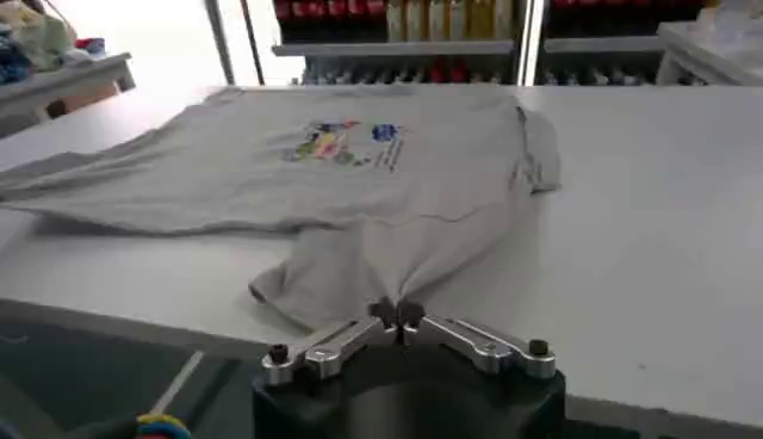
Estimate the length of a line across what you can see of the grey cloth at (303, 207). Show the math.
Physical size ≈ 48.7 cm
Edge pixels: (35, 211), (521, 204)
Size in the image = √((521 - 35)² + (211 - 204)²) = 486 px
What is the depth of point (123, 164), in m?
0.510
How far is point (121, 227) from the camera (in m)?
0.386
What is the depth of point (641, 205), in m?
0.370
